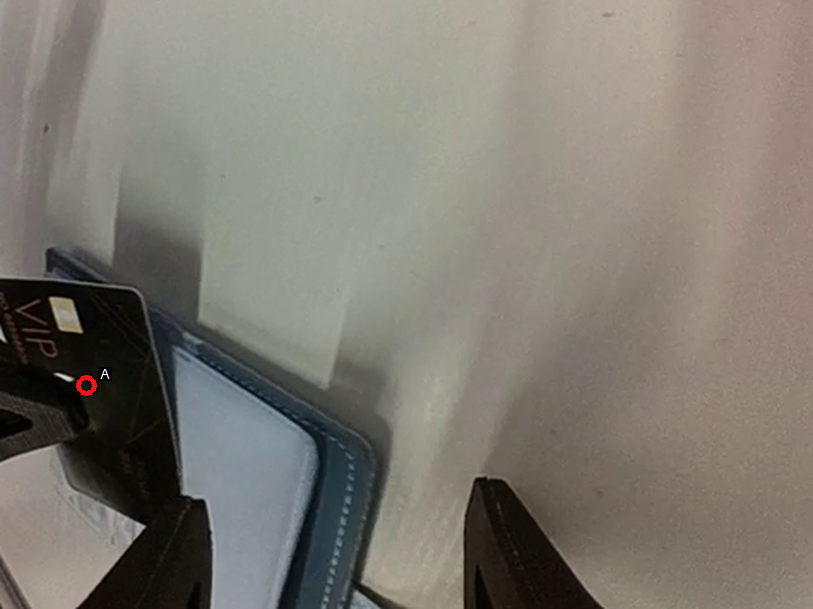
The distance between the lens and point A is 6.2 inches.
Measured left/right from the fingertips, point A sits 2.7 inches to the left.
